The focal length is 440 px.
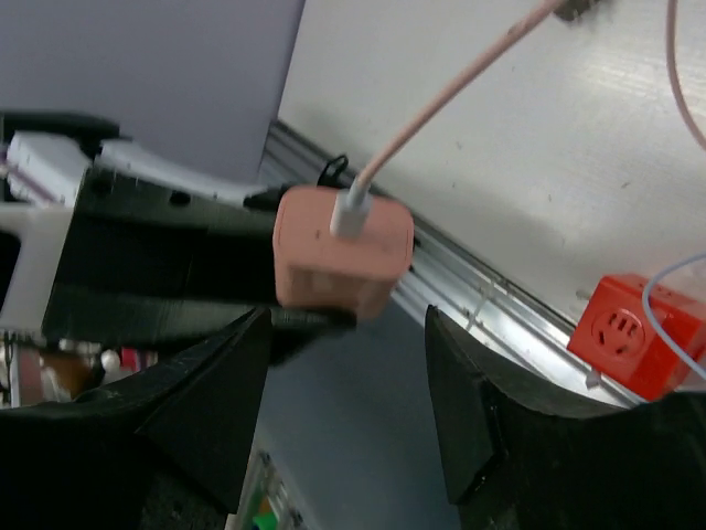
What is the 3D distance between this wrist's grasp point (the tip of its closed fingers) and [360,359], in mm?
428

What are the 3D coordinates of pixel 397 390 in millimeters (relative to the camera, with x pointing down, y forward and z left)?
(150, 509, -42)

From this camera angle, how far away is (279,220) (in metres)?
0.13

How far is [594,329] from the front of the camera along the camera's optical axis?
0.28 metres

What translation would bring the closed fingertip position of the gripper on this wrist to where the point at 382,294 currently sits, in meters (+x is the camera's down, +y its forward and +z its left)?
(-0.008, -0.004, -0.012)

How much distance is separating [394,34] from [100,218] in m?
0.44

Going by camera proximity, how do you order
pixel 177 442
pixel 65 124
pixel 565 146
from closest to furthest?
pixel 177 442 < pixel 565 146 < pixel 65 124

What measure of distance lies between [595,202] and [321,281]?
282 mm

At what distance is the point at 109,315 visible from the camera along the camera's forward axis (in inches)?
6.80

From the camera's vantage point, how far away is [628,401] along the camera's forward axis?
0.32 m

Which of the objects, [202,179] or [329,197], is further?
[202,179]

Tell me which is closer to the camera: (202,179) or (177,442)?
(177,442)

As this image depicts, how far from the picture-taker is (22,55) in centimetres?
51.2

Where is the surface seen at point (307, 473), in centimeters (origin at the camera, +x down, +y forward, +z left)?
(32.7, 67.0, 8.5)

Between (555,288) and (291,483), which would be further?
(291,483)

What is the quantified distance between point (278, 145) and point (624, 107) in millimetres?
527

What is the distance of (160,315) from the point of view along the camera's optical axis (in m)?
0.17

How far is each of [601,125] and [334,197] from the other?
0.942 ft

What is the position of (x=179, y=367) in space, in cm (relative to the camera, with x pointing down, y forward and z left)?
(2.2, 9.2, 3.9)

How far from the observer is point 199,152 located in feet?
2.27

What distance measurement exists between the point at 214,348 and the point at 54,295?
0.368ft

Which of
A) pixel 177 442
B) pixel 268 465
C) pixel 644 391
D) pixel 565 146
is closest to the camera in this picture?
pixel 177 442

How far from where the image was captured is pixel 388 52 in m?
0.52

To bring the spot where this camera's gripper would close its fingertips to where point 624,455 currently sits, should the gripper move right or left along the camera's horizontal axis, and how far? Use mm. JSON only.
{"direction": "right", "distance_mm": 30}

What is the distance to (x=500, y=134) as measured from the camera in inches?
15.77

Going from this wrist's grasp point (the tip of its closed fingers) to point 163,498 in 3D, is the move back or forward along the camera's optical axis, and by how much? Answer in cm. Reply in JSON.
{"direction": "back", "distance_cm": 7.7}

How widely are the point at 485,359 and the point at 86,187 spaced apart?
0.17m
